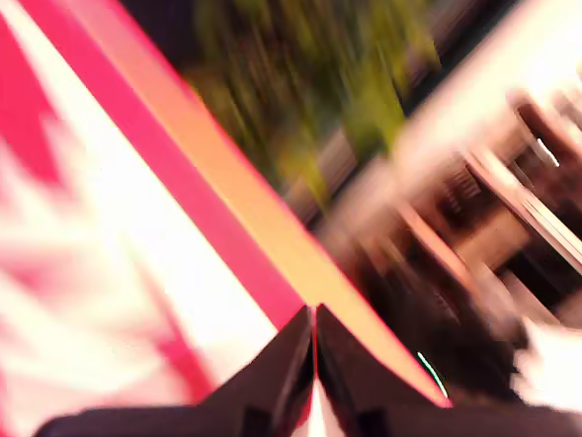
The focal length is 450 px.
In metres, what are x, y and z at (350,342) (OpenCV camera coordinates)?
(0.014, 0.029, 0.103)

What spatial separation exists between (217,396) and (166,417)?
27mm

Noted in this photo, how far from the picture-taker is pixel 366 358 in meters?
0.10

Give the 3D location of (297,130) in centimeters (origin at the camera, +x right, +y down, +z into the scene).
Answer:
(1.2, -15.2, 76.8)

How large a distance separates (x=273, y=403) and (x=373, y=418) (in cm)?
2.3

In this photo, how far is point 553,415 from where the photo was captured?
2.14 inches

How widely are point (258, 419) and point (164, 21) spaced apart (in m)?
0.50

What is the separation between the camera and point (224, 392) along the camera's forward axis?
84mm

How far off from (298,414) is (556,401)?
0.39 m

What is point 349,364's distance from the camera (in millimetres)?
93

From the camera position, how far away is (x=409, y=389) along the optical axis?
83 millimetres

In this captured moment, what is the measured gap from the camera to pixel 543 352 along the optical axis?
397 mm

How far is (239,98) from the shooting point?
2.183 ft

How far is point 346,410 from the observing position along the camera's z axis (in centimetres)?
8.2

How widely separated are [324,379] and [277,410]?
0.105 feet

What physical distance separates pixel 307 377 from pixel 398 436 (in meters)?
0.06

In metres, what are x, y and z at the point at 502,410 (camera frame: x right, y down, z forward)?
(0.027, 0.024, 0.056)

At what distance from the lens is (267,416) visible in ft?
0.23
